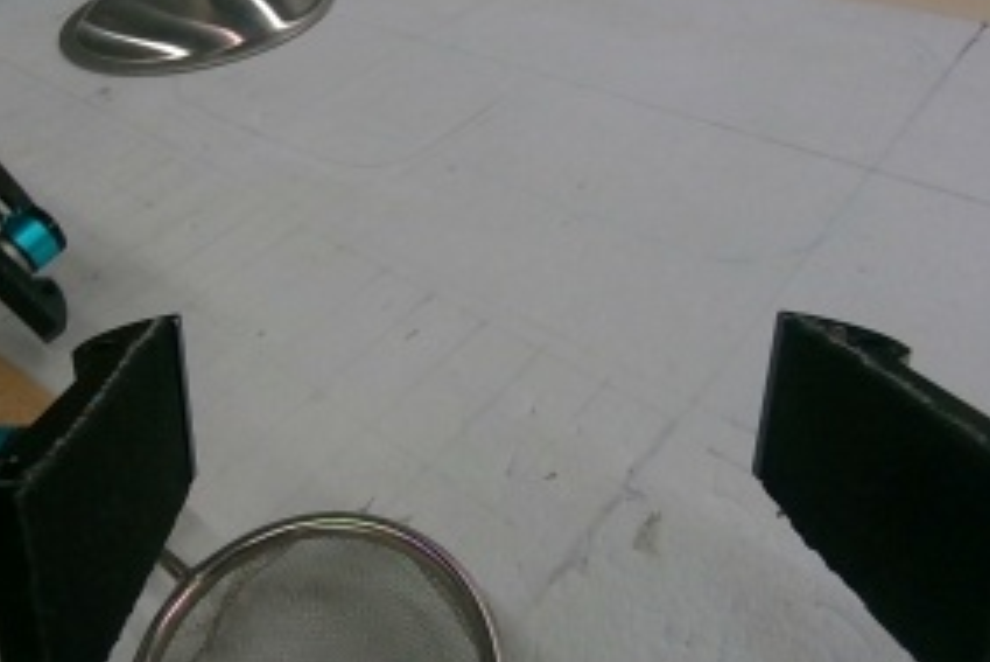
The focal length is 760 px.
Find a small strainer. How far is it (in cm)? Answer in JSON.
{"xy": [320, 646], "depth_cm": 15.3}
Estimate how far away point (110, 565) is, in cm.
7.6
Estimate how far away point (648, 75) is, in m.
0.30
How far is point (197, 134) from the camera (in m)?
0.31
